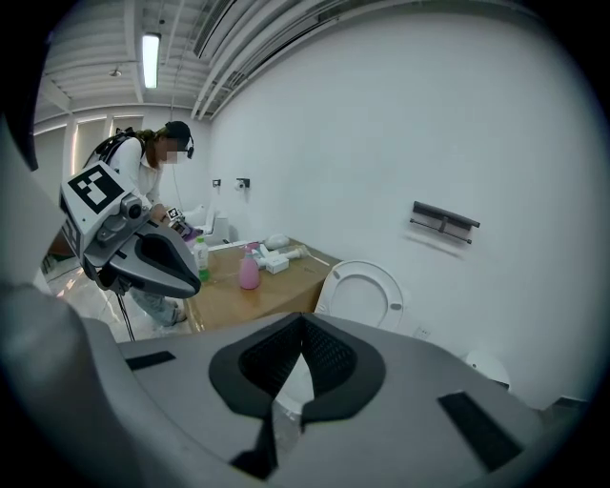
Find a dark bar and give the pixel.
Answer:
(445, 222)

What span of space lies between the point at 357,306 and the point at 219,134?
331.6 centimetres

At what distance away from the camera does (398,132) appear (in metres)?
0.54

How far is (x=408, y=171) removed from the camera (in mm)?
560

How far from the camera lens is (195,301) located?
1.432ft

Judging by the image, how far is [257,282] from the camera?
599mm

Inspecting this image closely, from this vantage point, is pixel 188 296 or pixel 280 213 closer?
pixel 188 296

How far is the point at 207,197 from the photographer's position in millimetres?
3012

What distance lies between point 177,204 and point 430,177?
13.277 ft

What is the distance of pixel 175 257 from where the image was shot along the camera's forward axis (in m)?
0.14

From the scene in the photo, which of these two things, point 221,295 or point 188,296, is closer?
point 188,296

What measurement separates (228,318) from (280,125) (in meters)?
1.45

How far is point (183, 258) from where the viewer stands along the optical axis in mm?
149

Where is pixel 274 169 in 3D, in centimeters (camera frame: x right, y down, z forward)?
(-24.9, -65.1, 120.5)

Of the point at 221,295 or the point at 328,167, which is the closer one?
the point at 221,295

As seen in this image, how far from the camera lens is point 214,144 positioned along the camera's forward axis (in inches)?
92.46

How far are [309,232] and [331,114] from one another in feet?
2.72

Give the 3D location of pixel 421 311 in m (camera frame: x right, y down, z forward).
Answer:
(0.639, 0.375, 0.597)
